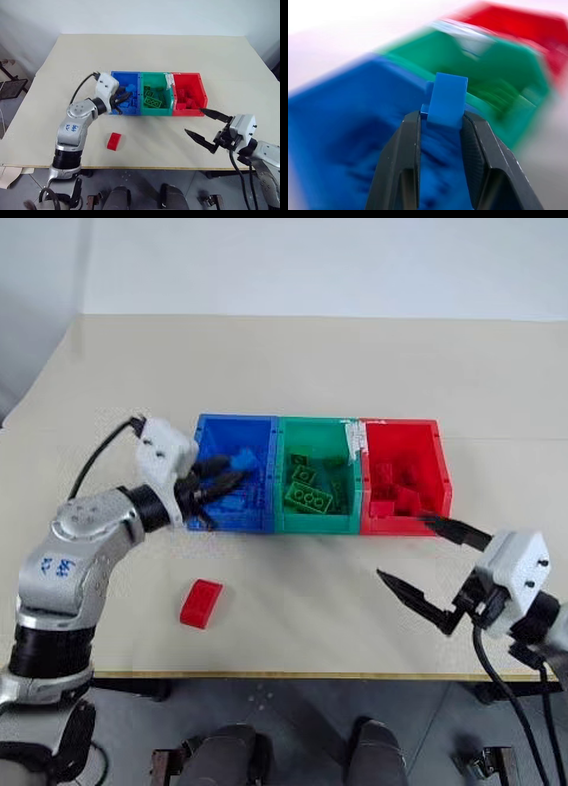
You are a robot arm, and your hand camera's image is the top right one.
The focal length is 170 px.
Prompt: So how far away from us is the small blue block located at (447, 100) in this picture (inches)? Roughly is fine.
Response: The small blue block located at (447, 100) sits about 4 inches away.

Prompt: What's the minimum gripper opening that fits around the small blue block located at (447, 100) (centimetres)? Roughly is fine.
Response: The small blue block located at (447, 100): about 2 centimetres.

